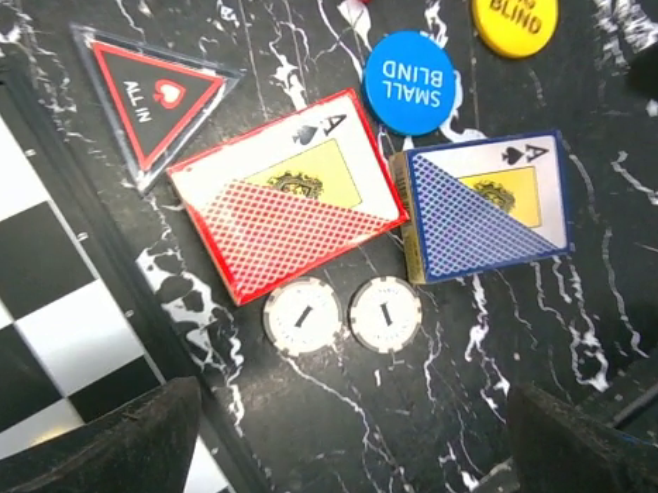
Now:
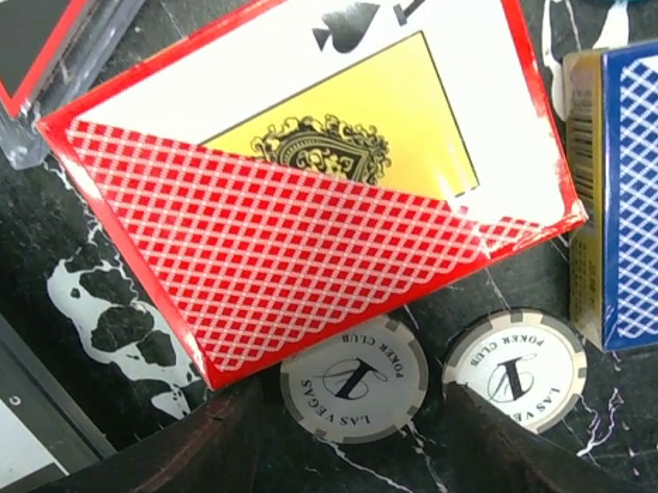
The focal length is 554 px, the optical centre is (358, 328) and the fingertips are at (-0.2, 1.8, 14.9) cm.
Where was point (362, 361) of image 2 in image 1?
[307, 304]
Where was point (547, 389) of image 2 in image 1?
[403, 320]
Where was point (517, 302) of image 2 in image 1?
[382, 272]
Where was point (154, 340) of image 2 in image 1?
[192, 295]
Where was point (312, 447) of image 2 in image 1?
[278, 363]
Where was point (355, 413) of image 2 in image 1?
[305, 337]
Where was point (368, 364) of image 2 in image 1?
[310, 306]
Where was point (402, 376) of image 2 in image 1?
[328, 313]
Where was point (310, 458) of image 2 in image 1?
[278, 371]
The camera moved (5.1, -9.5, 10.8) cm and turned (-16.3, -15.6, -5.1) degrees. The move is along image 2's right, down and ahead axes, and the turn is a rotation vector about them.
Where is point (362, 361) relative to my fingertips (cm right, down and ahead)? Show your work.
In image 1: (307, 304)
Lens distortion: small
Corrected for the turn = (307, 304) rotated by (16.3, 15.6, 5.1) degrees = (471, 140)
Disparity in y = 140 - 361 = -221 px
Pixels from centre = 140 - 328 = -188 px
Depth = (focal length * move down - pixels from centre * move ahead) / disparity = (554 * (-9.5) - (-188) * 10.8) / (-221) = (-5263 - (-2030.4)) / (-221) = -3232.6 / (-221) = 14.6 cm
Right of the camera = (x - centre x) * depth / focal length = (362 - 358) * 14.6 / 554 = 0.1 cm
Down from the camera = (y - centre y) * depth / focal length = (361 - 328) * 14.6 / 554 = 0.9 cm
From the fingertips = (right, down, depth) - fingertips = (0.1, 0.9, 14.6) - (-0.2, 1.8, 14.9) = (0.3, -0.9, -0.3) cm
Would closing now pinch that exact spot? maybe
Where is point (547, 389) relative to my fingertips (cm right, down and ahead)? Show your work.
In image 1: (403, 320)
Lens distortion: small
Corrected for the turn = (403, 320) rotated by (16.3, 15.6, 5.1) degrees = (577, 162)
Disparity in y = 162 - 389 = -227 px
Pixels from centre = 162 - 328 = -166 px
Depth = (focal length * move down - pixels from centre * move ahead) / disparity = (554 * (-9.5) - (-166) * 10.8) / (-227) = (-5263 - (-1792.8)) / (-227) = -3470.2 / (-227) = 15.3 cm
Right of the camera = (x - centre x) * depth / focal length = (547 - 358) * 15.3 / 554 = 5.2 cm
Down from the camera = (y - centre y) * depth / focal length = (389 - 328) * 15.3 / 554 = 1.7 cm
From the fingertips = (right, down, depth) - fingertips = (5.2, 1.7, 15.3) - (-0.2, 1.8, 14.9) = (5.4, -0.1, 0.4) cm
Would closing now pinch that exact spot? no
